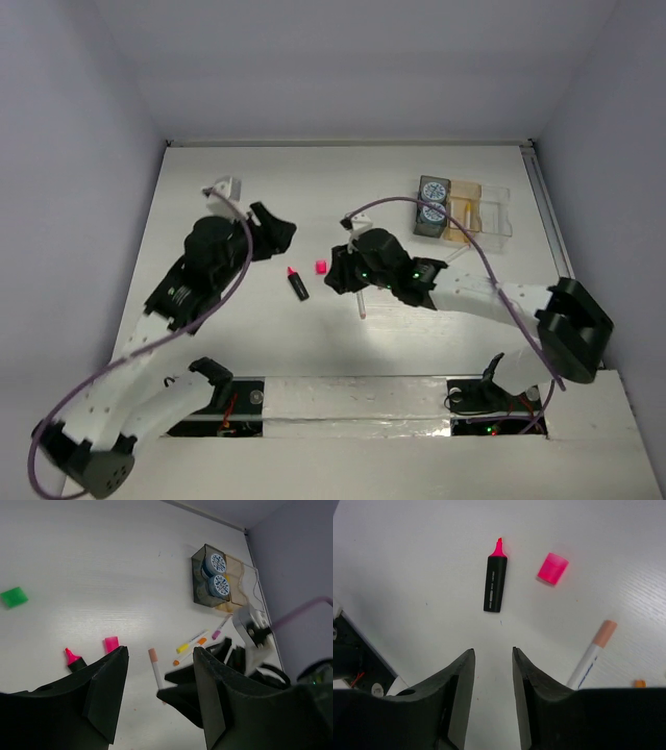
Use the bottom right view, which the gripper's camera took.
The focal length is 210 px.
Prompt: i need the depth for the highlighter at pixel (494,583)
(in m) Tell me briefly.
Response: About 0.269 m from the camera.

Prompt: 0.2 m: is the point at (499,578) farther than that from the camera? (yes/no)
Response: yes

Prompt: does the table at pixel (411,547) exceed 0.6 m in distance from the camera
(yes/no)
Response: no

